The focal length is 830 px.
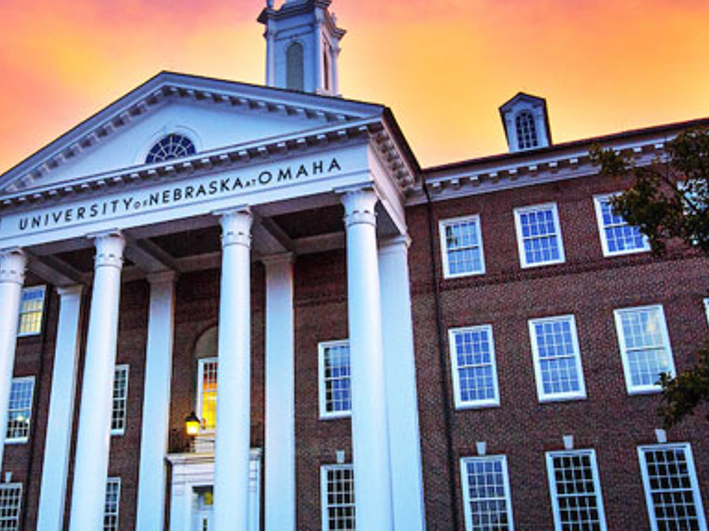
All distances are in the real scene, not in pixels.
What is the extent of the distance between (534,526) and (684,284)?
778 centimetres

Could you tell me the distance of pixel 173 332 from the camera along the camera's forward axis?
1088 inches

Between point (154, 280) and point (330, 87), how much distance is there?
9.79 metres

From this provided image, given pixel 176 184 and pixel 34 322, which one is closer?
pixel 176 184

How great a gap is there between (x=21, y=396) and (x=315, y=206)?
551 inches

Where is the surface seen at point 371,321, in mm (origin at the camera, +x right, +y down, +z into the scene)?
(375, 1404, 21457)

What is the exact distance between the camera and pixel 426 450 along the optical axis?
24.1 metres

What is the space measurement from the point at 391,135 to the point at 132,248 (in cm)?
929

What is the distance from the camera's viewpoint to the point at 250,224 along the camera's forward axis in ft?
78.1

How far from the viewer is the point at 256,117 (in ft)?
80.5

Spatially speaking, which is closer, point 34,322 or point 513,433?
point 513,433

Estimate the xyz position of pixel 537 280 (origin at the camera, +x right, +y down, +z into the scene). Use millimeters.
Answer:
(5292, 412, 25124)

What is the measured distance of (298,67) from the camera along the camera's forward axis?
3070 cm

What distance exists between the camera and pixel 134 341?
2823cm

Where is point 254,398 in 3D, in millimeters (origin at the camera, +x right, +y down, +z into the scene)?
(-3157, 4137, 25878)

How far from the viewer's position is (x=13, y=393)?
97.2 feet

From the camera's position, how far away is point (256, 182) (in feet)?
77.4

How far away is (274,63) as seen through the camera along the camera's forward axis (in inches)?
1222

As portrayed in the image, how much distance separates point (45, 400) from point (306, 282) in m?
10.6

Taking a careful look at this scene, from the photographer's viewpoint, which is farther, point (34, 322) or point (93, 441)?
point (34, 322)

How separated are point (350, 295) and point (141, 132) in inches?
361
